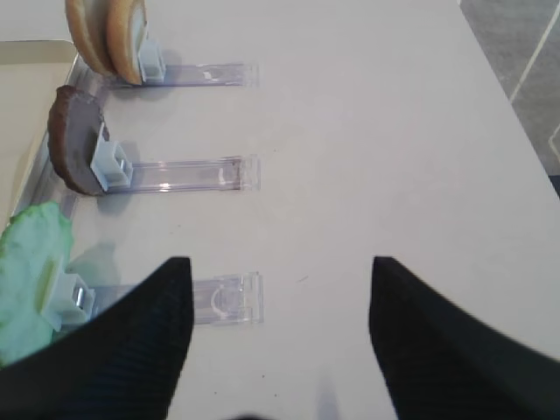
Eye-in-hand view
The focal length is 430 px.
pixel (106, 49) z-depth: 38 cm
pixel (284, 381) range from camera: 28 cm
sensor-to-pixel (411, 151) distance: 41 cm
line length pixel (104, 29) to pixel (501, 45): 189 cm
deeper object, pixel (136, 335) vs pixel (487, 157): pixel (487, 157)
